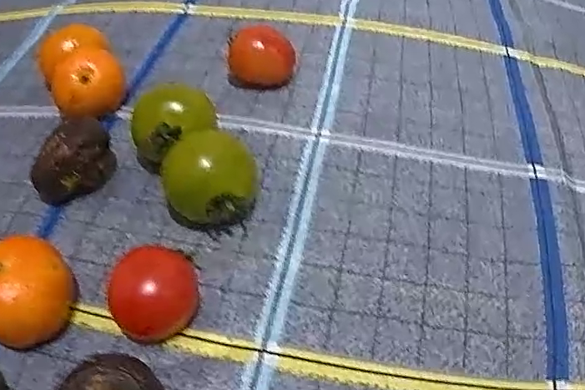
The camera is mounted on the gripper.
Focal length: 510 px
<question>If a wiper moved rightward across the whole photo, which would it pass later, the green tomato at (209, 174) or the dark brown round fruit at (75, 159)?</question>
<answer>the green tomato</answer>
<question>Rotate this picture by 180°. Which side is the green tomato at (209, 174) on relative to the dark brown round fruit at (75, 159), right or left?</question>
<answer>left</answer>
